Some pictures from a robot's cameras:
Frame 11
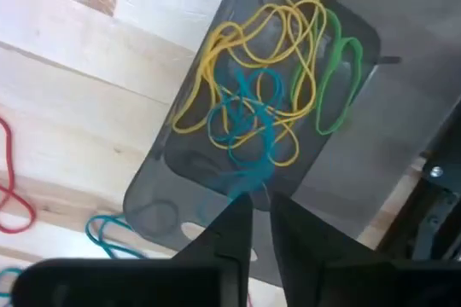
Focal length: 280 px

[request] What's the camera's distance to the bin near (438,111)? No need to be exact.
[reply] Its depth is about 0.24 m.
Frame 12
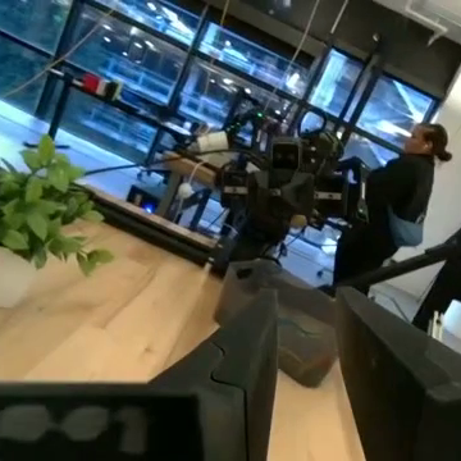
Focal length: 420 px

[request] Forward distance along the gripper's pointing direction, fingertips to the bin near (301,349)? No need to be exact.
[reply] Around 0.35 m to go.
